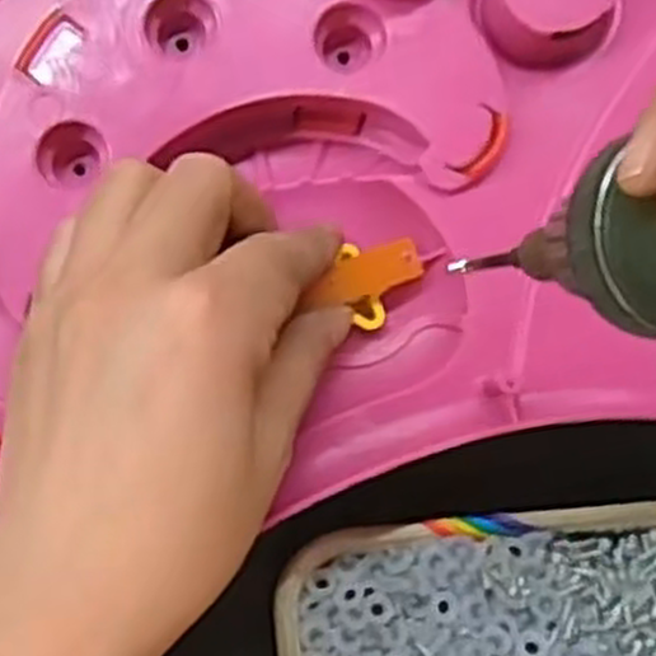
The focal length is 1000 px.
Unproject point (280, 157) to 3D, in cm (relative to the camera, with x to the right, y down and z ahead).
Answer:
(-1.6, -5.4, 32.6)

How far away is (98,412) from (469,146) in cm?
14.3

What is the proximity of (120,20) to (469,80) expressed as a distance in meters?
0.11

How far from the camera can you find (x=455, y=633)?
0.31 m

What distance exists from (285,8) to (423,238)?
0.264ft

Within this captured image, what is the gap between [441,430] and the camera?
0.986 ft

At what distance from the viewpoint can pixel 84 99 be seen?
0.30 metres

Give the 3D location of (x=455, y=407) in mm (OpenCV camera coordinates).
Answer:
(37, 24, 304)

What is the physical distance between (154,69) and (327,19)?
0.05 metres

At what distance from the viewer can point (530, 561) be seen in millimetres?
317

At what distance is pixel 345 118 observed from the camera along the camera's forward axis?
323mm

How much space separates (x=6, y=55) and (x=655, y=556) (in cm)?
25.2

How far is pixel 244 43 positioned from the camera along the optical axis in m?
0.31

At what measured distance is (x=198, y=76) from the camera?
12.02 inches

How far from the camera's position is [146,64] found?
0.30 m

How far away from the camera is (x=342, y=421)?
0.984 feet

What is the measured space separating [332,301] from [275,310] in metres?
0.05

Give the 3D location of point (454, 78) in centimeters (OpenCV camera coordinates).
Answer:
(3.6, -7.3, 31.0)
